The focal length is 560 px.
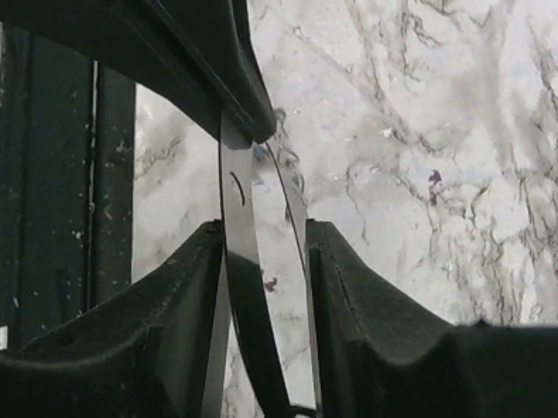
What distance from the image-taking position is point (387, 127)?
1.262 feet

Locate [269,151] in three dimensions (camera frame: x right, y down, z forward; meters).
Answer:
(-0.007, -0.039, 0.376)

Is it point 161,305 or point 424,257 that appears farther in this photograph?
point 424,257

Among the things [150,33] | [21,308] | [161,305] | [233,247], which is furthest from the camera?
[21,308]

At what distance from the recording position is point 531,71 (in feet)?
1.282

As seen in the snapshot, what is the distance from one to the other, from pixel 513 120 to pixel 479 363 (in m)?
0.396

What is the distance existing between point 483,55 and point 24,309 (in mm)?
363

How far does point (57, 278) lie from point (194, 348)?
30.6 cm

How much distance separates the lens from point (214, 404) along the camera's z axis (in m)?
0.114

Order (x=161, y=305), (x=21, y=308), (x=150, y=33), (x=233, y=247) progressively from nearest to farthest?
(x=161, y=305)
(x=150, y=33)
(x=233, y=247)
(x=21, y=308)

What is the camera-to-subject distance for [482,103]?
0.388 meters

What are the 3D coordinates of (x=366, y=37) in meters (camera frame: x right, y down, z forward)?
(0.063, -0.123, 0.388)

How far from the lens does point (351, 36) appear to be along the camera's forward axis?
387 millimetres

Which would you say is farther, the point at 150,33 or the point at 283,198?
the point at 283,198

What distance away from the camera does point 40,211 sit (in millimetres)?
376

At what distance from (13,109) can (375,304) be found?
0.360 m

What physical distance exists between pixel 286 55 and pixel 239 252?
0.266m

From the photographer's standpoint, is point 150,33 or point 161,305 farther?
point 150,33

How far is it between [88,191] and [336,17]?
0.212 metres

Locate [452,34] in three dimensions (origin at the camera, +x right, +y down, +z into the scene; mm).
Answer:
(126, -127, 390)

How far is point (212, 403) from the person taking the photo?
114mm

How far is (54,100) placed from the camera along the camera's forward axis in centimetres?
38.0

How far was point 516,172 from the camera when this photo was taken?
38.6cm
